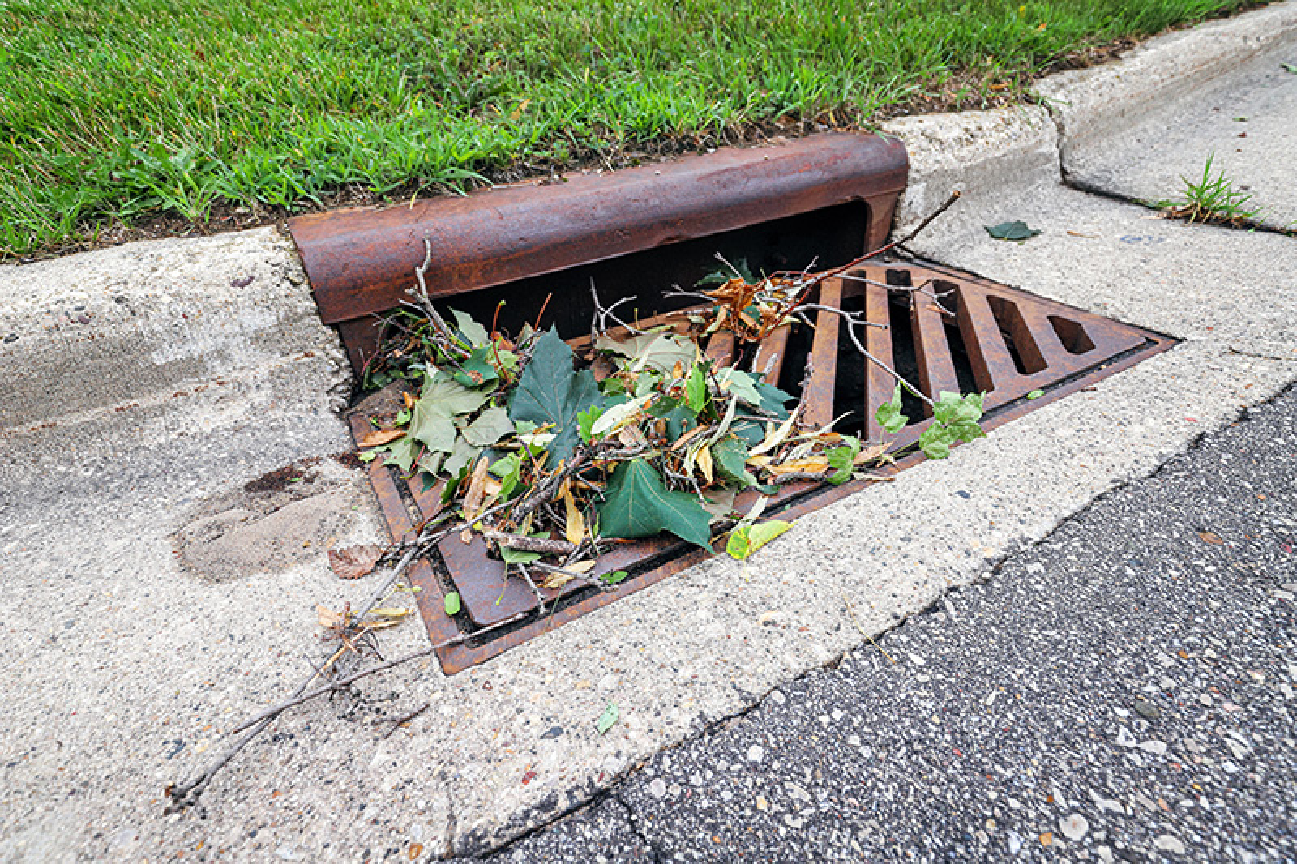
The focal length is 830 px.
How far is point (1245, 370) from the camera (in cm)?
76.4
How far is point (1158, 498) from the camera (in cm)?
65.3
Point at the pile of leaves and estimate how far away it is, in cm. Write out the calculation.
Location: (623, 432)
Edges: (365, 446), (978, 417)
Size in pixels = sqrt((978 - 365)^2 + (446 - 417)^2) = 614 px
Real size: about 52.8 cm
Depth = focal length * real size / size in pixels = 830 * 52.8 / 614 = 71.4 cm
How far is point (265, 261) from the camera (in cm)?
75.7
